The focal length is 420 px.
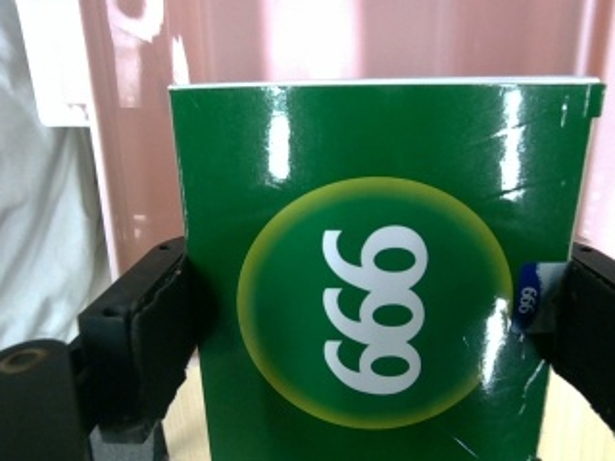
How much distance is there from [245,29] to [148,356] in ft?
0.713

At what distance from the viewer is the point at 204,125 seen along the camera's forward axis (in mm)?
71

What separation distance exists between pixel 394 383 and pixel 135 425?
46 millimetres

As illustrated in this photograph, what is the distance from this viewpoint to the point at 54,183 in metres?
0.305

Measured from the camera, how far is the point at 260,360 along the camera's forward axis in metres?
0.082

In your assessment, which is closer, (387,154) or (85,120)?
(387,154)

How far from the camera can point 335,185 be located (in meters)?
0.071

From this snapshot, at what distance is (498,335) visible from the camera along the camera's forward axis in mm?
76

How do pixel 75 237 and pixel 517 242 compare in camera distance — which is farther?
pixel 75 237

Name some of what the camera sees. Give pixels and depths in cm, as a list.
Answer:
- pink inner wall [404,37]: 23.7 cm

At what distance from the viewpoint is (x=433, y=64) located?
240 mm

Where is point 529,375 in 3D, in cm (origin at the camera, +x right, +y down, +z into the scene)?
(4.3, 2.8, 7.8)

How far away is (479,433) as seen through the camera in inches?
3.22

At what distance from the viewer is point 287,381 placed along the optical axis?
82mm

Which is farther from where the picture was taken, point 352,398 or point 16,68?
point 16,68

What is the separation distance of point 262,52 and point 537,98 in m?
0.204

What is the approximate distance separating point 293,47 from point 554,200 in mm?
205

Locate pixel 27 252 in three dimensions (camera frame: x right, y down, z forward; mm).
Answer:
(-201, 16, 310)
